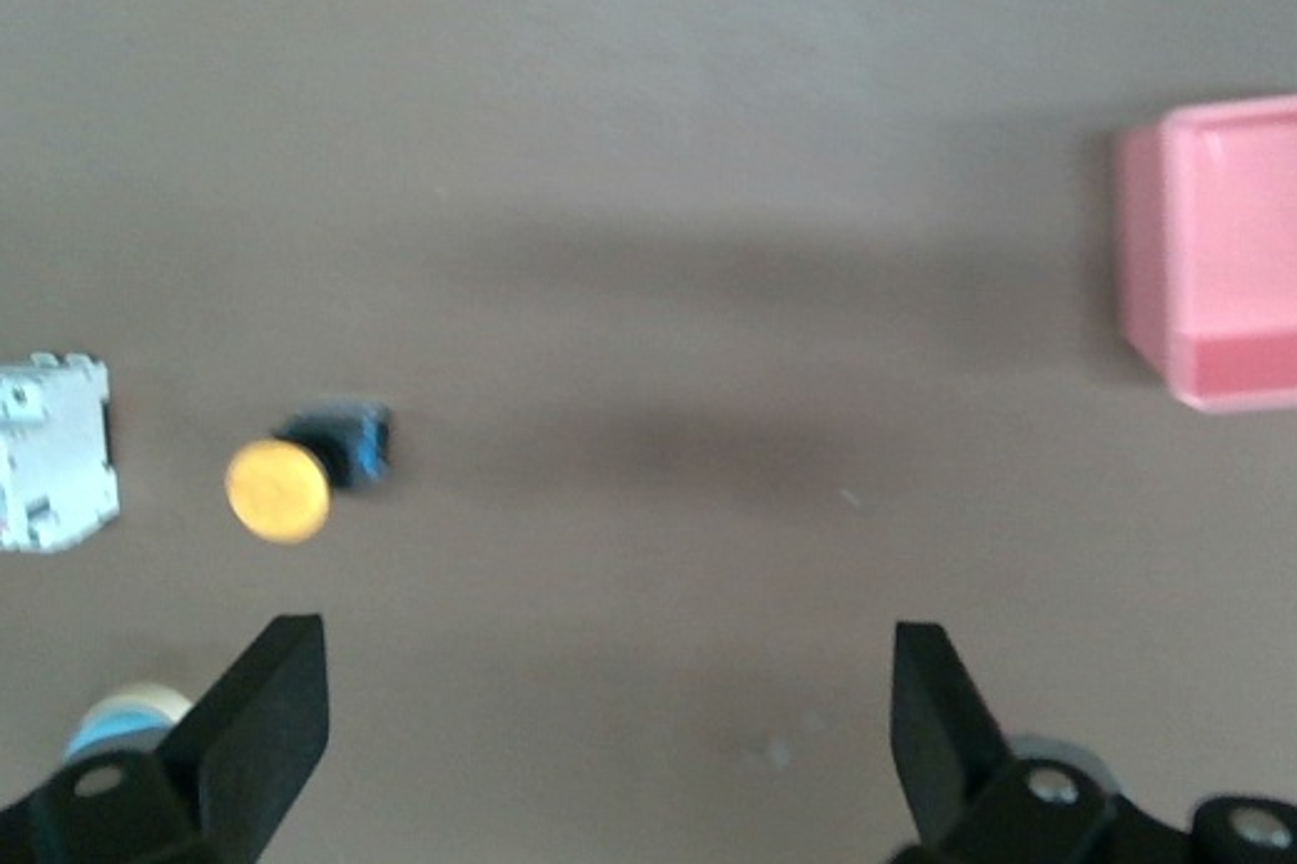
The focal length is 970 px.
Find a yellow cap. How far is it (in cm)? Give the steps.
Location: (275, 484)
Edge pixels: (278, 441), (278, 541)
Size in the image = 541 − 441 = 100 px
Physical size ≈ 3.8 cm
Depth = focal length × physical size ÷ size in the image = 970 × 3.8 ÷ 100 = 36.9 cm
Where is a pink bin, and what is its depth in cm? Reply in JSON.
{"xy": [1293, 227], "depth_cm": 40.4}
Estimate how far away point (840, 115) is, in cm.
40.9
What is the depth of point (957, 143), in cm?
40.8
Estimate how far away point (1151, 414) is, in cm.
42.3
